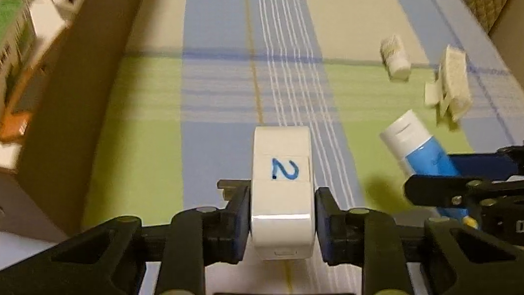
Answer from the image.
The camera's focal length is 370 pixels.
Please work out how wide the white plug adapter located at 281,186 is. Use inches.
A gripper closing on the white plug adapter located at 281,186 needs an opening of about 0.9 in.
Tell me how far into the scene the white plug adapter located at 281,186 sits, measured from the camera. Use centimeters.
The white plug adapter located at 281,186 is at a depth of 13.3 cm.
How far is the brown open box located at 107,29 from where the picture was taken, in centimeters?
The brown open box located at 107,29 has a depth from the camera of 26.3 cm.
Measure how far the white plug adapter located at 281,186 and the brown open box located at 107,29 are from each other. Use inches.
The distance from the white plug adapter located at 281,186 to the brown open box located at 107,29 is 8.3 in.
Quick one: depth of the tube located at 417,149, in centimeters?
From where the picture was taken, the tube located at 417,149 is about 22.2 cm away.
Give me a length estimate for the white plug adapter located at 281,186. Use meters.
The longest visible dimension of the white plug adapter located at 281,186 is 0.053 m.
